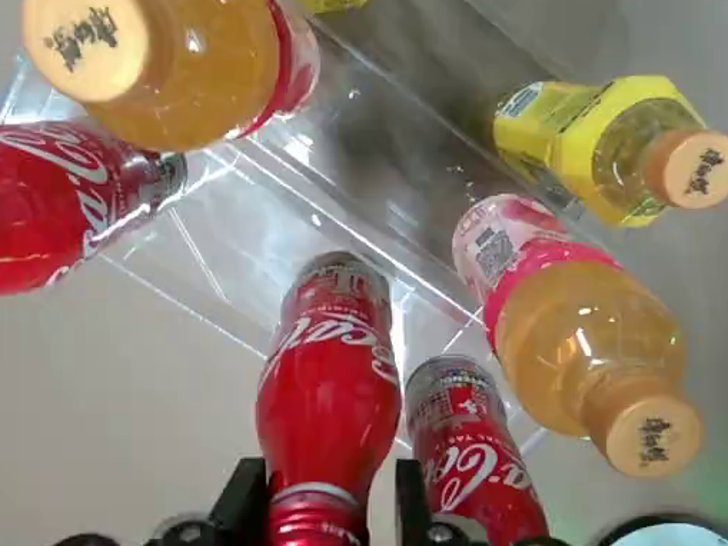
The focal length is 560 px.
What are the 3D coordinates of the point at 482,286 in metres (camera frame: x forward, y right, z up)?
(0.270, 0.058, -0.007)

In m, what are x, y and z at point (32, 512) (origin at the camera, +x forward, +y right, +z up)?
(0.545, -0.338, -0.244)

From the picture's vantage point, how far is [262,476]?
140 millimetres

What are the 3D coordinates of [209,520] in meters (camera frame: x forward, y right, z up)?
(0.110, -0.032, -0.051)

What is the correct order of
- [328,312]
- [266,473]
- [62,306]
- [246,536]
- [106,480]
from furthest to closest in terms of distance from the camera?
[106,480]
[62,306]
[328,312]
[266,473]
[246,536]

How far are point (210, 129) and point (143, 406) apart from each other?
39.9 centimetres

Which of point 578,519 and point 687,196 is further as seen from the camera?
point 578,519

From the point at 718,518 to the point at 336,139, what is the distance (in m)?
0.52

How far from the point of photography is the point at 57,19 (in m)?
0.12

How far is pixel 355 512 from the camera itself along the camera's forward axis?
0.14m

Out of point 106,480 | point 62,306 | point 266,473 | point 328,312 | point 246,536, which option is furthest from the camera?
point 106,480

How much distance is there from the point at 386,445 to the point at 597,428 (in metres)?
0.07

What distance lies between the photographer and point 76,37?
126mm

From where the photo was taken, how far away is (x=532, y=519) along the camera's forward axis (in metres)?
0.20

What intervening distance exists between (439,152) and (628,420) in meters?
0.30

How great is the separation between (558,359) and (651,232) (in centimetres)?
29.8

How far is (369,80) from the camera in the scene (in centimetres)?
40.9

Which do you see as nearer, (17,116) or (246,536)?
(246,536)

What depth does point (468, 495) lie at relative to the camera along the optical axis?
0.679ft

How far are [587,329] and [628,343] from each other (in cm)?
1.4

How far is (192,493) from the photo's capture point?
0.53 metres

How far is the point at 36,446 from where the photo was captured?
51.9cm

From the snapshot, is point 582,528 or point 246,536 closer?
point 246,536
